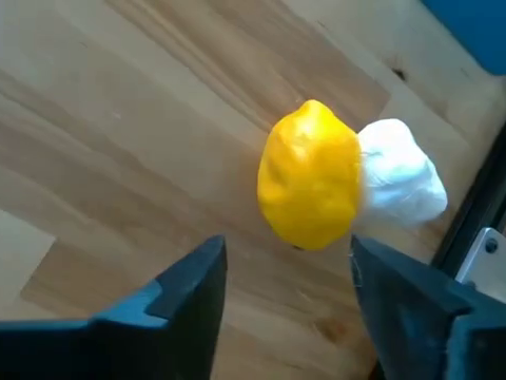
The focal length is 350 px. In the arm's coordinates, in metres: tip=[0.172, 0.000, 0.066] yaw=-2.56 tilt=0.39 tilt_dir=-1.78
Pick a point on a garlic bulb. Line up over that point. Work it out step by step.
Garlic bulb: pixel (402, 173)
Going straight down, the gripper lands at: (238, 212)
Offset right in the image ~ 0.076 m
Offset up in the image ~ 0.023 m
Image right, in the arm's axes = (cos(yaw), sin(yaw)) = (cos(-2.56), sin(-2.56)) = (-0.836, -0.549)
Image up, in the arm's axes = (-sin(yaw), cos(yaw)) = (0.549, -0.836)
Move = offset right * image right + offset up * image up = 0.076 * (-0.836, -0.549) + 0.023 * (0.549, -0.836) = (-0.051, -0.061) m
Target = tip + move = (0.172, 0.000) + (-0.051, -0.061) = (0.121, -0.061) m
Length of the move = sqrt((-0.051)**2 + (-0.061)**2) = 0.080 m
Lined up before moving (within 0.02 m)? 0.080 >= 0.02, so no
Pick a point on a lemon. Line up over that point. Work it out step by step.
Lemon: pixel (308, 176)
Going straight down, the gripper lands at: (238, 212)
Offset right in the image ~ 0.025 m
Offset up in the image ~ 0.021 m
Image right, in the arm's axes = (cos(yaw), sin(yaw)) = (cos(-2.56), sin(-2.56)) = (-0.836, -0.549)
Image up, in the arm's axes = (-sin(yaw), cos(yaw)) = (0.549, -0.836)
Move = offset right * image right + offset up * image up = 0.025 * (-0.836, -0.549) + 0.021 * (0.549, -0.836) = (-0.009, -0.031) m
Target = tip + move = (0.172, 0.000) + (-0.009, -0.031) = (0.163, -0.031) m
Length of the move = sqrt((-0.009)**2 + (-0.031)**2) = 0.032 m
Lined up before moving (within 0.02 m)? 0.032 >= 0.02, so no
